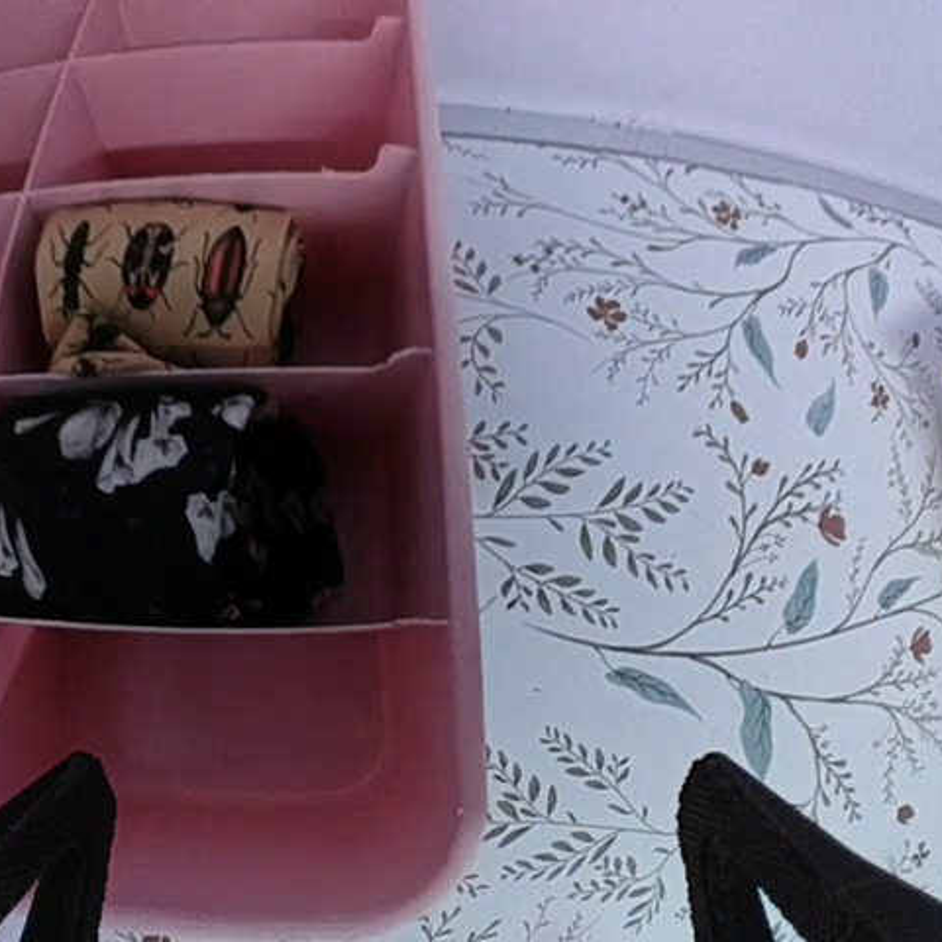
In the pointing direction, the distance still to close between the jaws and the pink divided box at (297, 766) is 7.0 centimeters.
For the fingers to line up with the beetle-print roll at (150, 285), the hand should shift 6.2 centimeters to the left.
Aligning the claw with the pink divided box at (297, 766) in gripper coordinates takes 3.1 centimeters to the left and 8.0 centimeters down.
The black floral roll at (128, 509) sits 13.5 centimeters from the camera.
